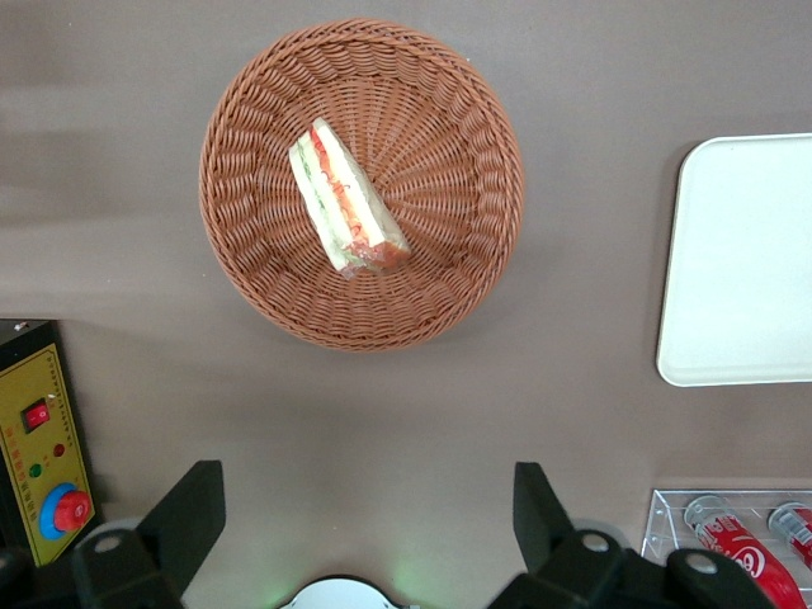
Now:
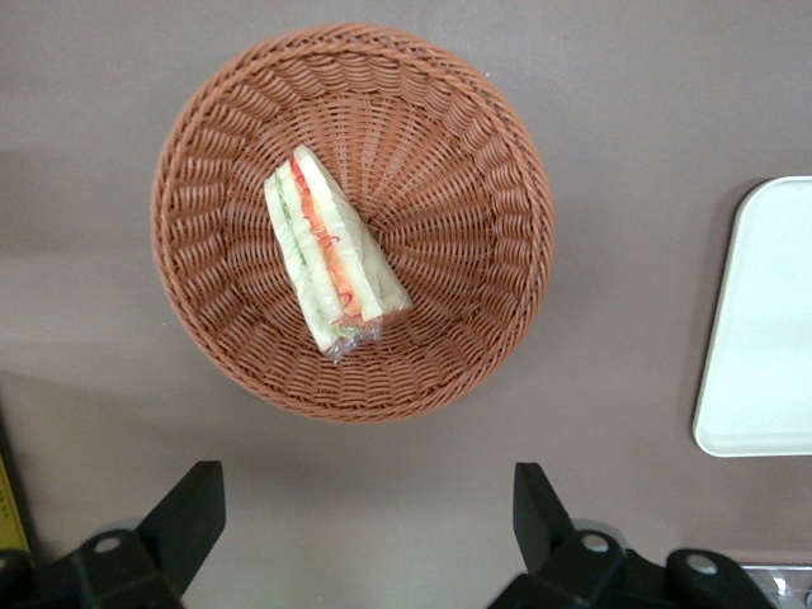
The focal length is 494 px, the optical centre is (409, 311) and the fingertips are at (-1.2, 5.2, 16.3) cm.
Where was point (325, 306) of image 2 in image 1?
[339, 235]
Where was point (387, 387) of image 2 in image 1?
[391, 322]
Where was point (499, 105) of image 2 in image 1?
[475, 80]
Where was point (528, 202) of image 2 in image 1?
[502, 158]
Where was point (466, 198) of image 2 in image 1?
[453, 161]
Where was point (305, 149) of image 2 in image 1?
[321, 120]
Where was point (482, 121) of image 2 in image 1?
[463, 93]
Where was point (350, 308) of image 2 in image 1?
[359, 236]
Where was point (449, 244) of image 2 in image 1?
[440, 199]
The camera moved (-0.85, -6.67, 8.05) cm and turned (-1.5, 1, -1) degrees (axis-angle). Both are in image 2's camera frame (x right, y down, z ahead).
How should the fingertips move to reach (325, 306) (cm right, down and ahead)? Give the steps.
In image 1: (339, 235)
Lens distortion: small
With the camera's turn undone = (339, 235) rotated by (1.5, -1, 1) degrees = (331, 220)
Disparity in y = 220 − 306 = -86 px
Pixels from centre = 220 − 311 = -91 px
Depth = (focal length × move down − pixels from centre × move ahead) ÷ disparity = (494 × (-6.67) − (-91) × 8.05) ÷ (-86) = (-3294.98 − (-732.55)) ÷ (-86) = -2562.43 ÷ (-86) = 29.8 cm
Right of the camera = (x − centre x) × depth ÷ focal length = (325 − 409) × 29.8 ÷ 494 = -5.1 cm
Down from the camera = (y − centre y) × depth ÷ focal length = (306 − 311) × 29.8 ÷ 494 = -0.3 cm
Offset = (right, down, depth) − fingertips = (-5.1, -0.3, 29.8) − (-1.2, 5.2, 16.3) = (-3.9, -5.5, 13.5) cm
Would closing now pinch that exact spot? no
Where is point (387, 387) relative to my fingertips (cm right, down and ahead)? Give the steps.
In image 1: (391, 322)
Lens distortion: small
With the camera's turn undone = (391, 322) rotated by (1.5, -1, 1) degrees = (382, 309)
Disparity in y = 309 − 387 = -78 px
Pixels from centre = 309 − 311 = -2 px
Depth = (focal length × move down − pixels from centre × move ahead) ÷ disparity = (494 × (-6.67) − (-2) × 8.05) ÷ (-78) = (-3294.98 − (-16.1)) ÷ (-78) = -3278.88 ÷ (-78) = 42.0 cm
Right of the camera = (x − centre x) × depth ÷ focal length = (387 − 409) × 42.0 ÷ 494 = -1.9 cm
Down from the camera = (y − centre y) × depth ÷ focal length = (387 − 311) × 42.0 ÷ 494 = 6.5 cm
Offset = (right, down, depth) − fingertips = (-1.9, 6.5, 42.0) − (-1.2, 5.2, 16.3) = (-0.7, 1.3, 25.7) cm
Would closing now pinch that exact spot? no
